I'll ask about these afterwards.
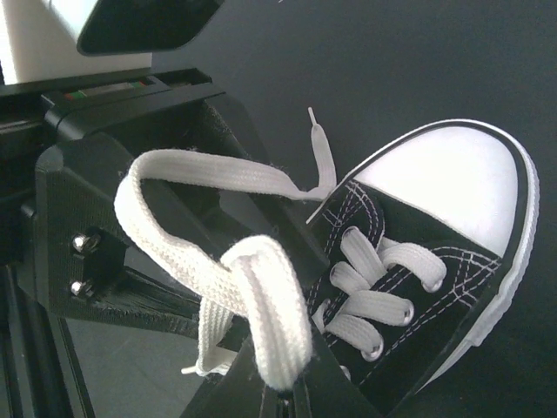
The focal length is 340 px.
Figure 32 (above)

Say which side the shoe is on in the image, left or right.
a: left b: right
b

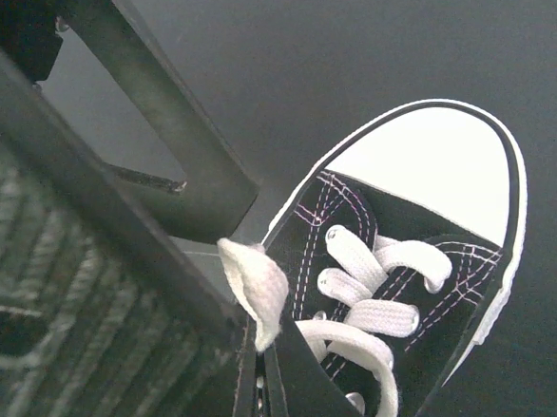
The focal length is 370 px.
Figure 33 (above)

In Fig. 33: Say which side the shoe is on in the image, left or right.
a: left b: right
b

